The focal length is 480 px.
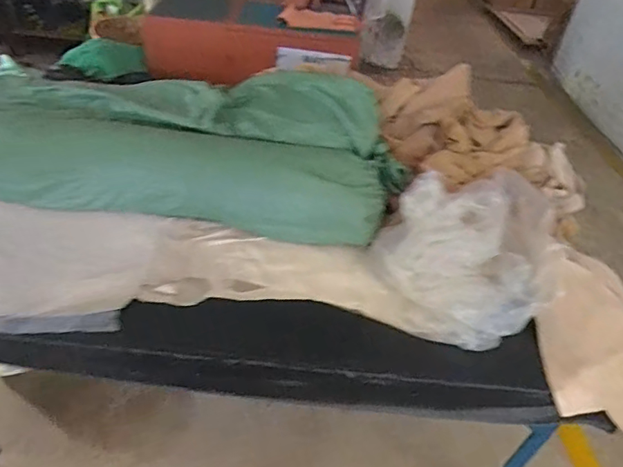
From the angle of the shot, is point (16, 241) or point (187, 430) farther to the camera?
point (187, 430)

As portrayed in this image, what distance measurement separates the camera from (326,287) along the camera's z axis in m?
1.08

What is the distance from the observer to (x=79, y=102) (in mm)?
1290

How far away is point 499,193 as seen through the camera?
1.20 meters

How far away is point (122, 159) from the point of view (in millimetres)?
1153

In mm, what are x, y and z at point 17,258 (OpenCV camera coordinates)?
(-633, 54, 1006)

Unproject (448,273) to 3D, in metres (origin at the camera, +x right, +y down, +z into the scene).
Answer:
(0.286, 0.083, 1.032)

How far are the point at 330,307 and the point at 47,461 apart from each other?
1159 mm

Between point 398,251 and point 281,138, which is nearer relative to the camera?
point 398,251

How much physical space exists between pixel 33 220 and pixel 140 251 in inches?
10.51

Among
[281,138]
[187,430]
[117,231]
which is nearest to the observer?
[117,231]

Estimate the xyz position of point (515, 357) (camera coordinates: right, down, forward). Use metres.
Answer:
(0.405, 0.247, 0.988)

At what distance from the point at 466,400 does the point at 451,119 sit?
75.0 centimetres

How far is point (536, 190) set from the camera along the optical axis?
121.3 cm

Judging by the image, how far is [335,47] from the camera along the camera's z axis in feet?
7.13

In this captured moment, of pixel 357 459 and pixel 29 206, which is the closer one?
pixel 29 206

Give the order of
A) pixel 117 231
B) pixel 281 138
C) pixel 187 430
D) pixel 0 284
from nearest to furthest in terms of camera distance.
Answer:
1. pixel 0 284
2. pixel 117 231
3. pixel 281 138
4. pixel 187 430

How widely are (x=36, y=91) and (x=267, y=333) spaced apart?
97.5 cm

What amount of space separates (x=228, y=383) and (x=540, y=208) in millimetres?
835

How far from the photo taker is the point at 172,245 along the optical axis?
1108 millimetres

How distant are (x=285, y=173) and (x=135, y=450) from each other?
1.06 m

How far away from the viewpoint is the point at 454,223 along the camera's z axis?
1.06m

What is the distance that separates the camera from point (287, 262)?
1.13 m
